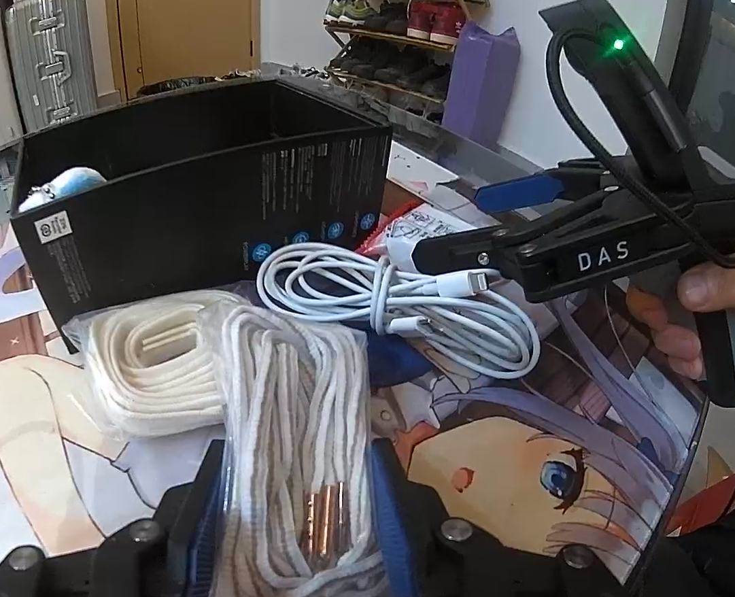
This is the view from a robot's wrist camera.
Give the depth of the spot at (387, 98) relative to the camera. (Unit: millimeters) 1721 mm
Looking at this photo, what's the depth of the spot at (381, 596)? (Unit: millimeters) 99 mm
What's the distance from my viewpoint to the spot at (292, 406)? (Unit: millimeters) 118 mm
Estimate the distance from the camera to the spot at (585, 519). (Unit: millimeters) 134 mm
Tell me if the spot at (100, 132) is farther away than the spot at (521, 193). no
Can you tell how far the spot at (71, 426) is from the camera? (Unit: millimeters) 127 mm
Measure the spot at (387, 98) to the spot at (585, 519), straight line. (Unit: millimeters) 1864 mm
